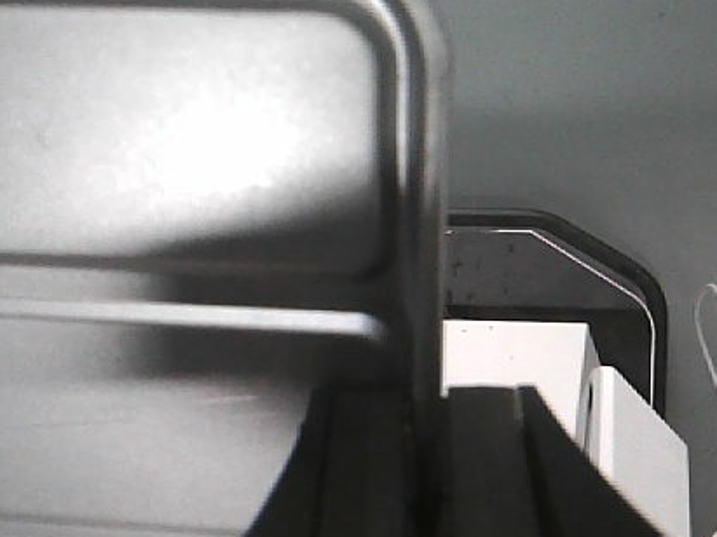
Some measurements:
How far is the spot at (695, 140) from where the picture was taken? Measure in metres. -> 0.921 metres
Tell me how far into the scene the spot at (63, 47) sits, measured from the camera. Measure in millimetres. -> 130 millimetres
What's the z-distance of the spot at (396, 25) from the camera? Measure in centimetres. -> 11.6 centimetres
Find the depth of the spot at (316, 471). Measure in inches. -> 4.0 inches
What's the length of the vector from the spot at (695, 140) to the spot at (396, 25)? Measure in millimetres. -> 889 millimetres
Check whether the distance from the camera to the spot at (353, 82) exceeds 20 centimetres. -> No
